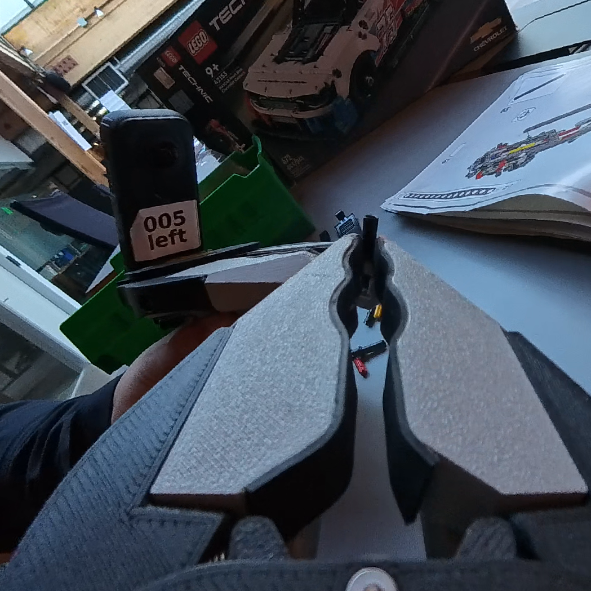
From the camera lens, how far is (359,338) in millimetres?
298

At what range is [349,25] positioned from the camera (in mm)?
584

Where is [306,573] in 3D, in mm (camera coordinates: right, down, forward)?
(2, 32, 53)

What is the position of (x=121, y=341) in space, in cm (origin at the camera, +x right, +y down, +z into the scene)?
(-17.8, 4.9, 53.4)

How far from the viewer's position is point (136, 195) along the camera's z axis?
26.3 cm

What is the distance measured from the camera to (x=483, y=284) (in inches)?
9.61

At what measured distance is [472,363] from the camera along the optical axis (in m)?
0.083

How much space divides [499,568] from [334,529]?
0.173 metres

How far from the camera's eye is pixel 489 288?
238 millimetres

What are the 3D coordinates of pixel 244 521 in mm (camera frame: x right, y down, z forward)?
(-6, 30, 63)

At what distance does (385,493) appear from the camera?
7.75 inches

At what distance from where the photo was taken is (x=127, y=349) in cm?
54.1

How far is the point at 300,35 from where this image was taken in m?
0.607
